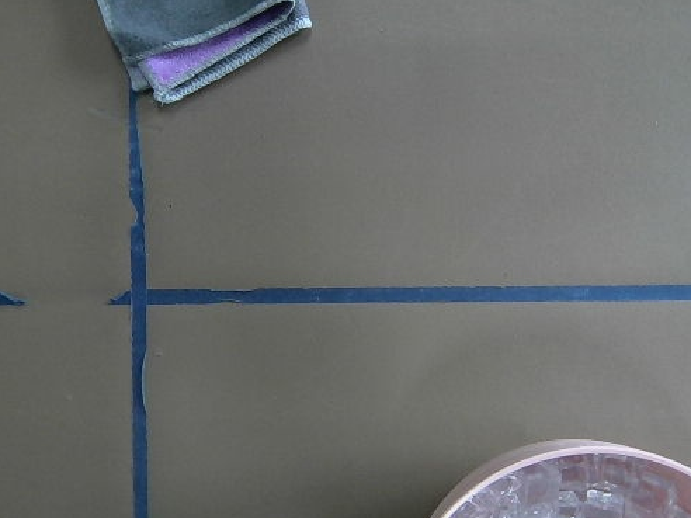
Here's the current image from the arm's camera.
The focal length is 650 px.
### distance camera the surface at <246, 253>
The surface at <246, 253> sits about 0.417 m away.

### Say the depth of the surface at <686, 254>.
Around 0.399 m.

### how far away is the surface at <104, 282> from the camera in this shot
The surface at <104, 282> sits about 0.423 m away.

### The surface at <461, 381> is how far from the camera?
Maybe 0.410 m.

